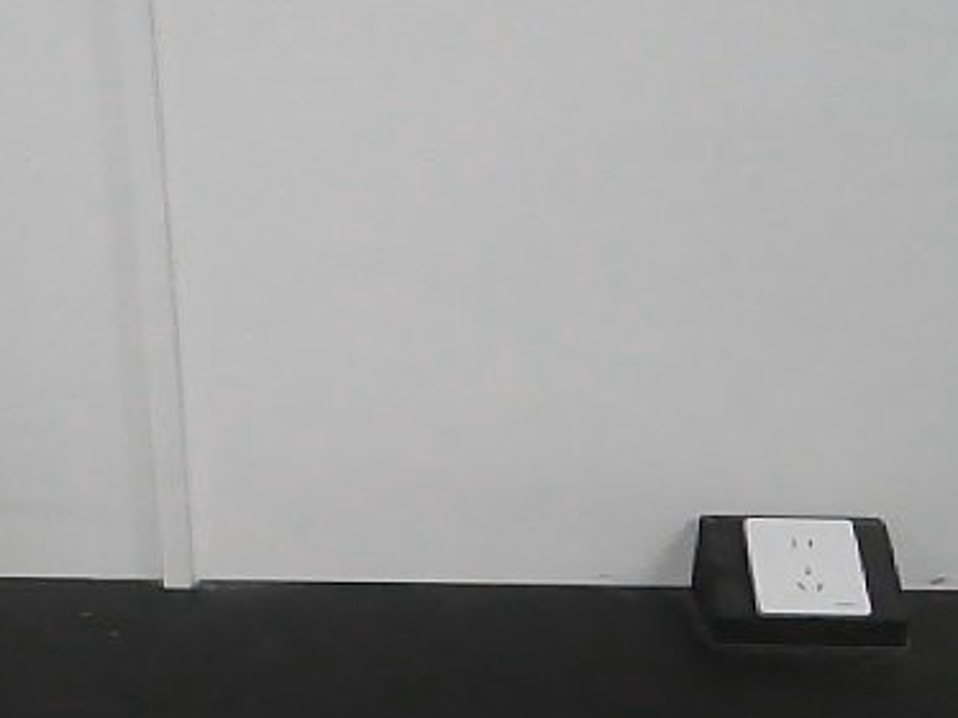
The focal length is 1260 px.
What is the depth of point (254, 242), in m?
0.956
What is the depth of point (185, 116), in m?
0.918
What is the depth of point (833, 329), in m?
0.972
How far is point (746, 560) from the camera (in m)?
0.995
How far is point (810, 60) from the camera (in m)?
0.894
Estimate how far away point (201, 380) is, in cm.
100.5
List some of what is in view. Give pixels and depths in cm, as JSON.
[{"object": "black white power socket", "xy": [762, 580], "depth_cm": 98.7}]
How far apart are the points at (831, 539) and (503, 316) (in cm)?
32.0
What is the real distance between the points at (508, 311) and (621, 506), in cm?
19.1
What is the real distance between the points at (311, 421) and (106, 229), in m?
0.216
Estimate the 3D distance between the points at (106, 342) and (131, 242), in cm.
8.6
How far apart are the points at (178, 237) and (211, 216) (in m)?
0.030
